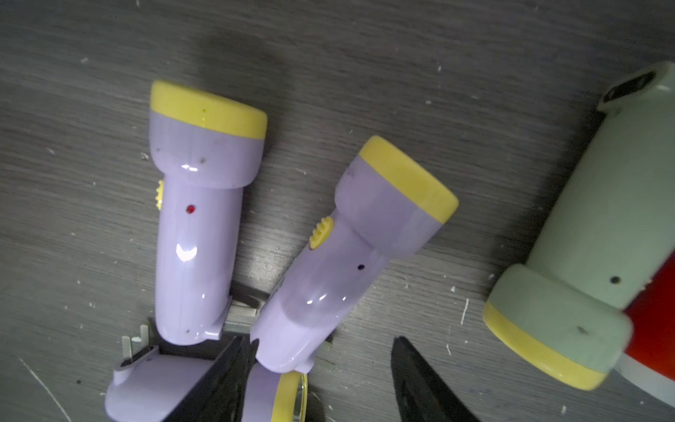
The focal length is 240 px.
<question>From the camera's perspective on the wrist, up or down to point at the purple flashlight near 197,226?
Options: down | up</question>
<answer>up</answer>
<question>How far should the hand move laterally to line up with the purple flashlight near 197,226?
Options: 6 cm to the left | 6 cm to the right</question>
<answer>6 cm to the left</answer>
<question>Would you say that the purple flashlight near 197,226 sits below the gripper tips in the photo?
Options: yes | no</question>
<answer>no</answer>
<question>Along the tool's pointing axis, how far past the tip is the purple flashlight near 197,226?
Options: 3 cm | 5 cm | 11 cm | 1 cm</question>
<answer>3 cm</answer>
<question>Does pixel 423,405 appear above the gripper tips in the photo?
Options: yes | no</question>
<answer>no</answer>
